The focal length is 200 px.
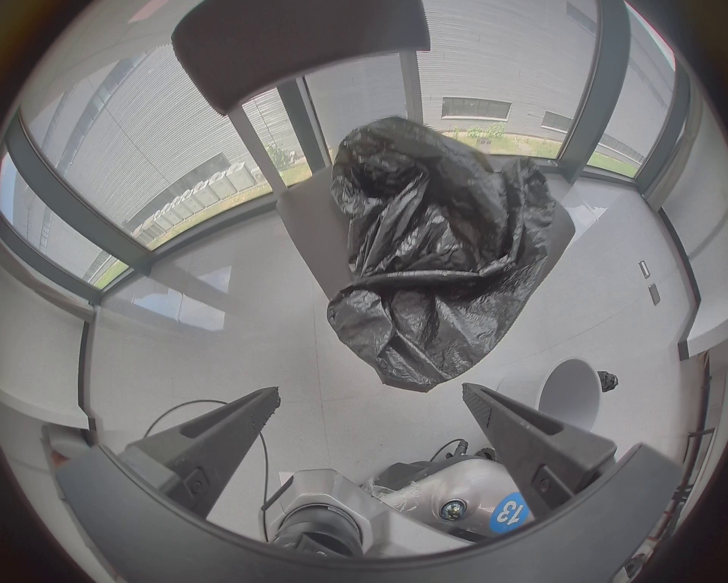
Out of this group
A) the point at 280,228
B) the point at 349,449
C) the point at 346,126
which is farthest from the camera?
the point at 280,228

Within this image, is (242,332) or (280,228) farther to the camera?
(280,228)

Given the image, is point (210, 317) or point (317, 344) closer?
point (317, 344)

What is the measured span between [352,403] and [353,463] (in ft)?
0.640

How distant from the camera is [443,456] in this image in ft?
1.486

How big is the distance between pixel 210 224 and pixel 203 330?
1.933 ft

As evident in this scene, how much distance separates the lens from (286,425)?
54.7cm

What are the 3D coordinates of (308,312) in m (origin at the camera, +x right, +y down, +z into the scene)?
(-0.195, 0.069, 0.682)

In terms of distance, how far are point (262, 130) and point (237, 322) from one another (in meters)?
0.818

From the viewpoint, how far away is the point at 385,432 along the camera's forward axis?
1.663ft

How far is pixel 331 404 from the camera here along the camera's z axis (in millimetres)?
560

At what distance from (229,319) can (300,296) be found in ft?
1.114

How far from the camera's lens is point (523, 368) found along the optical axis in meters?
0.505

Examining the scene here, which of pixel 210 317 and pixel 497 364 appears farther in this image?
pixel 210 317

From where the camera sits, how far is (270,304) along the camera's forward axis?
0.713 m

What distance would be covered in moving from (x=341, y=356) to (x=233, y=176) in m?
0.957

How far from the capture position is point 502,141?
73.7cm

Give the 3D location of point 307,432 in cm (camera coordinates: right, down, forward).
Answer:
(-17.7, 44.3, 53.3)

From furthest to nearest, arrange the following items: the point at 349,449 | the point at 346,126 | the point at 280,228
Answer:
the point at 280,228 → the point at 346,126 → the point at 349,449

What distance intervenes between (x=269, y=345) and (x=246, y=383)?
0.169m

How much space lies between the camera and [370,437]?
507 mm

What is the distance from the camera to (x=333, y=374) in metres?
0.594

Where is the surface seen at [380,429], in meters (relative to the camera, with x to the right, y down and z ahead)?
(0.051, 0.405, 0.513)
